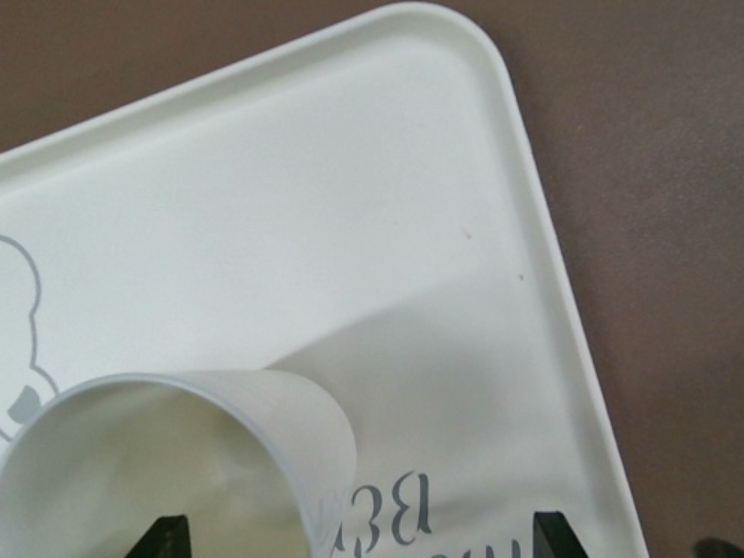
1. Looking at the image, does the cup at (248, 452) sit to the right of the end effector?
no
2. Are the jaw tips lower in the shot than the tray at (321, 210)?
yes
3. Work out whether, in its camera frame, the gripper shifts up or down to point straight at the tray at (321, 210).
up
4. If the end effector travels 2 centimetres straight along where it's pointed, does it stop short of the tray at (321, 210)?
yes
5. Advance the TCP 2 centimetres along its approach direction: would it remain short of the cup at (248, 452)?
yes
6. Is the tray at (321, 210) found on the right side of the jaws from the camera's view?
no
